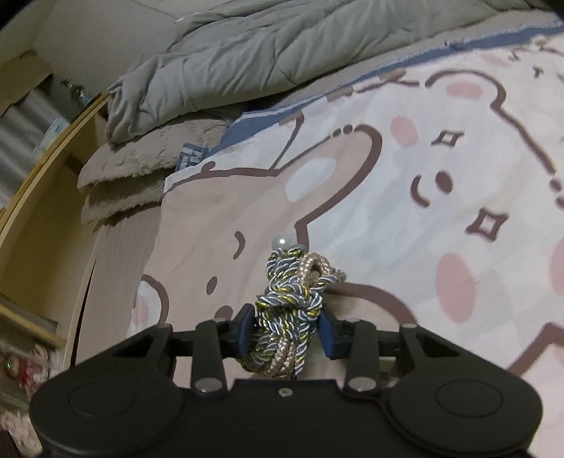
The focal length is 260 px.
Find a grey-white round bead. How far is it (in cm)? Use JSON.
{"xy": [284, 240], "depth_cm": 16.2}
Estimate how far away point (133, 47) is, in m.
0.723
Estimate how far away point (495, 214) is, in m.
0.150
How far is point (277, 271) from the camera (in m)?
0.145
